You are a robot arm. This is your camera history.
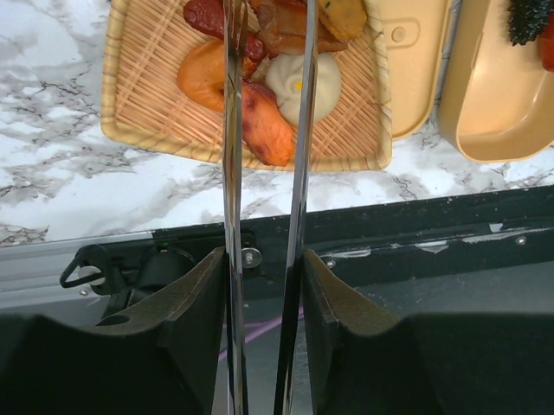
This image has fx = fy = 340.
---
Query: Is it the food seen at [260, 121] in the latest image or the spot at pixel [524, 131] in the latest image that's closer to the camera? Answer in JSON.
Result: {"result": "food seen at [260, 121] in the latest image"}
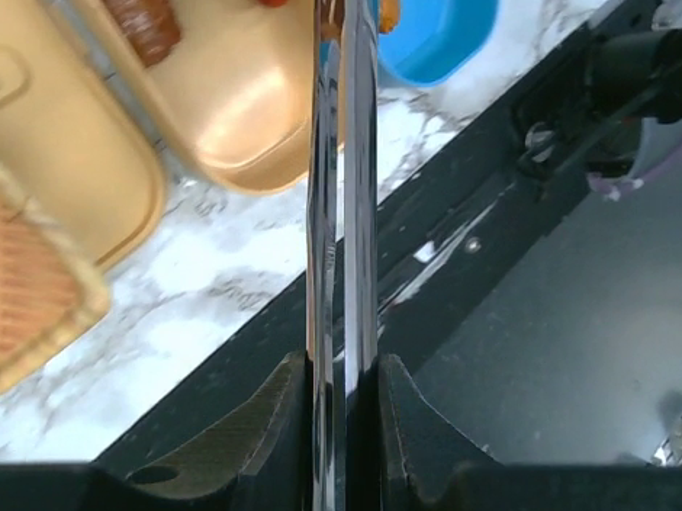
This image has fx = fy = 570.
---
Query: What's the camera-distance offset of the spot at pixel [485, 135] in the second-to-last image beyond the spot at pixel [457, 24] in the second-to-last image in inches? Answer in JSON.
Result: {"result_in": 2.2}
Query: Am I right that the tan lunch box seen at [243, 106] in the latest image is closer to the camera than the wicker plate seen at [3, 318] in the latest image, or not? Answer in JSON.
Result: {"result": false}
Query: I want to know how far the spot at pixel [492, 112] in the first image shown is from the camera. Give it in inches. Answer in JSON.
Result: {"result_in": 12.6}
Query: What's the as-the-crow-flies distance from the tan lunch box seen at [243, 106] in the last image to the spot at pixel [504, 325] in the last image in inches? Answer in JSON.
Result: {"result_in": 10.9}
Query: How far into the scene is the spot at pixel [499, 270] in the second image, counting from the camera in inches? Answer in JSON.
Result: {"result_in": 17.7}
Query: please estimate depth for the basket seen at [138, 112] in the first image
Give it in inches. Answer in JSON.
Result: {"result_in": 10.5}
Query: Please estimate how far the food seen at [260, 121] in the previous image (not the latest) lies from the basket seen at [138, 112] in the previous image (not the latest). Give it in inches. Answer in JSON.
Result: {"result_in": 3.8}
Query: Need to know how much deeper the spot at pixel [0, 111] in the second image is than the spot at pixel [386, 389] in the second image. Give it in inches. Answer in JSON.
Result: {"result_in": 5.5}
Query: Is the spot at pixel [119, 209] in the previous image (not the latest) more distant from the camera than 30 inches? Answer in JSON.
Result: {"result": false}
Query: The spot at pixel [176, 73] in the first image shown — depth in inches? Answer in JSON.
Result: {"result_in": 10.5}
